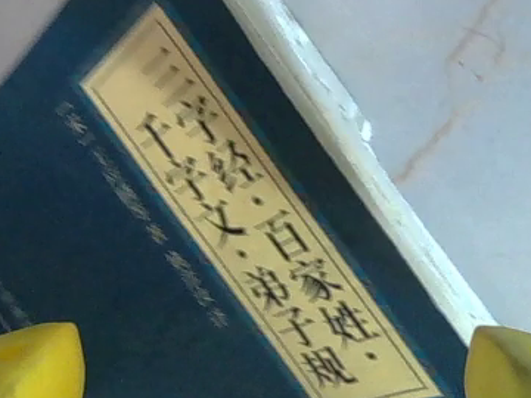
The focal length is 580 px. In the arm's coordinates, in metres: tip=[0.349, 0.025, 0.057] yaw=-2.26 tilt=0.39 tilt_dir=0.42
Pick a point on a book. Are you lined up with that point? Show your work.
Book: at (170, 186)
Going straight down, the gripper lands at: (317, 282)
Error right in the picture ≈ -0.033 m
Error up in the picture ≈ 0.016 m
Picture right, in the arm's axes = (cos(yaw), sin(yaw)) = (cos(-2.26), sin(-2.26)) = (-0.636, -0.772)
Picture up, in the arm's axes = (-sin(yaw), cos(yaw)) = (0.772, -0.636)
Move = error right · picture right + error up · picture up = -0.033 · (-0.636, -0.772) + 0.016 · (0.772, -0.636) = (0.033, 0.015) m
Goal = tip + move = (0.349, 0.025) + (0.033, 0.015) = (0.382, 0.040) m
Distance to move = √(0.033² + 0.015²) = 0.036 m
Lined up (within 0.02 m)? 0.036 ≥ 0.02, so no
